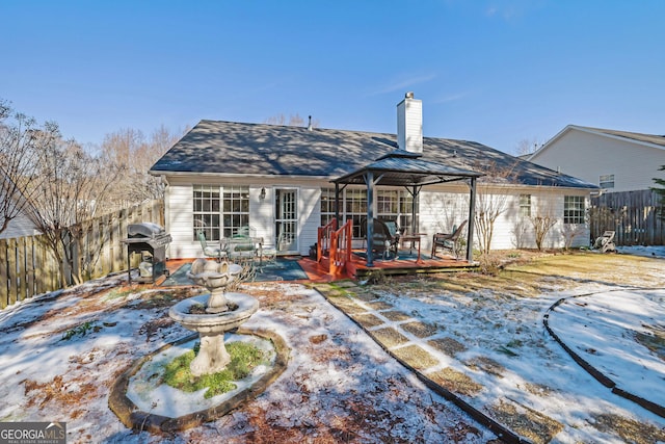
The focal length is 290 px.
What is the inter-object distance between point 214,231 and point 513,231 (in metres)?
10.6

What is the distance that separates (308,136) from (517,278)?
30.2 feet

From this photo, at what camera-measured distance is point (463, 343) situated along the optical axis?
3297mm

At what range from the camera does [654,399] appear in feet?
7.54

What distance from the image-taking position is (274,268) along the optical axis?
7285 mm

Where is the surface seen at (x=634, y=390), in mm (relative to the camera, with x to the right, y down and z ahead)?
(2526, 1408, 2418)

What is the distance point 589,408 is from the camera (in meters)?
2.22

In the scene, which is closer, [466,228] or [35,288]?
[35,288]

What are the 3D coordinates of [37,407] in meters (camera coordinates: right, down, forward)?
(-2.28, 1.43, 2.24)

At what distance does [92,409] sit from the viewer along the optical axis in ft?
7.26

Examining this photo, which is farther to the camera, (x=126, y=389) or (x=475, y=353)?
(x=475, y=353)

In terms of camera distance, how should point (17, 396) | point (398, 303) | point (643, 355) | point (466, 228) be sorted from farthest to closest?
point (466, 228) → point (398, 303) → point (643, 355) → point (17, 396)

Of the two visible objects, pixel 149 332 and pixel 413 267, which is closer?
pixel 149 332

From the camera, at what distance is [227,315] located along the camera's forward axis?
2461 millimetres

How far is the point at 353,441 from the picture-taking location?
1883mm

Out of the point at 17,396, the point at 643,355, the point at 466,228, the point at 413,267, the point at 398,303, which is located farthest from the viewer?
the point at 466,228

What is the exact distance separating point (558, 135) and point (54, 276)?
2433 centimetres

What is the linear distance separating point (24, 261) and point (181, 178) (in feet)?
12.5

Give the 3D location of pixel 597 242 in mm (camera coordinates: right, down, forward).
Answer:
(10105, 791, 11000)

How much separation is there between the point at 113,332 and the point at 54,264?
3.42 m

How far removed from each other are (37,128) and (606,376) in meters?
8.90

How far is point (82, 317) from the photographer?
13.6 feet

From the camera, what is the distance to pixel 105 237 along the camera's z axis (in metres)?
6.79
